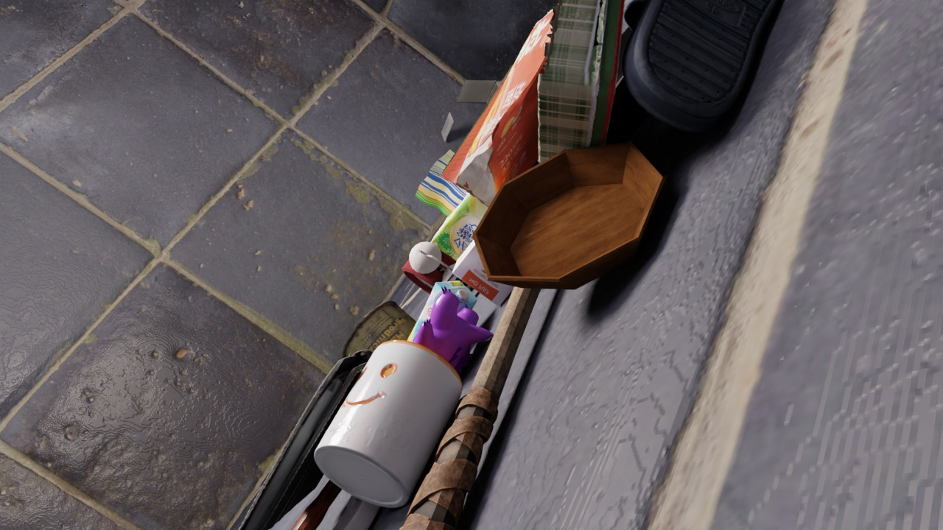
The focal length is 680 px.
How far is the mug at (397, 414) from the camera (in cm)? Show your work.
Opposite edges: (433, 351), (352, 496)
Real span: about 13.2 cm
Span in the image = sqrt((433 - 352)^2 + (496 - 351)^2) = 166 px
Distance from the camera = focal length * real span / span in the image = 680 * 13.2 / 166 = 54.1 cm
